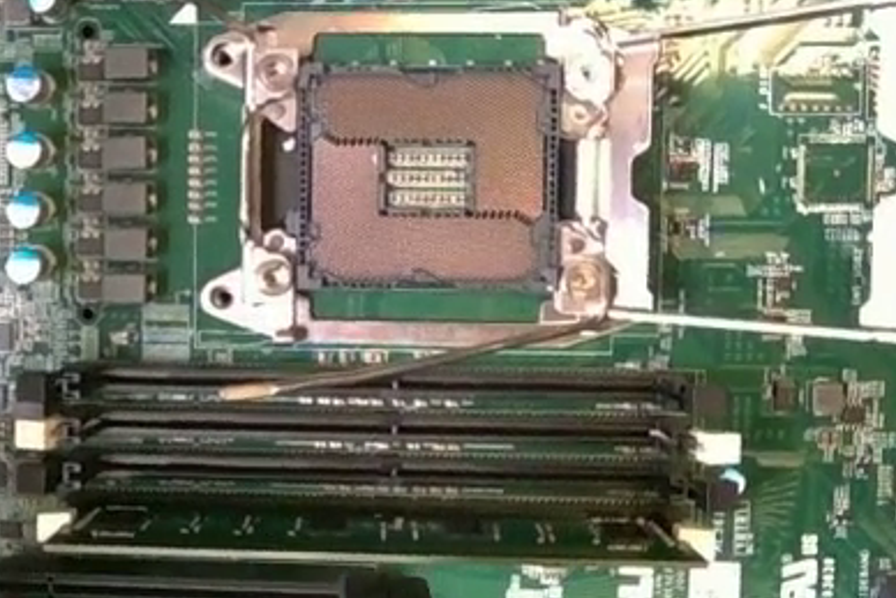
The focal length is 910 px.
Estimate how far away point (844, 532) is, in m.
0.206
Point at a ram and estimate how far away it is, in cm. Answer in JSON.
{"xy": [366, 527], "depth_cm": 19.9}
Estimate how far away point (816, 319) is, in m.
0.205
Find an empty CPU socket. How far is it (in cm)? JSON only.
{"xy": [423, 176], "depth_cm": 20.8}
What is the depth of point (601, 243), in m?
0.203
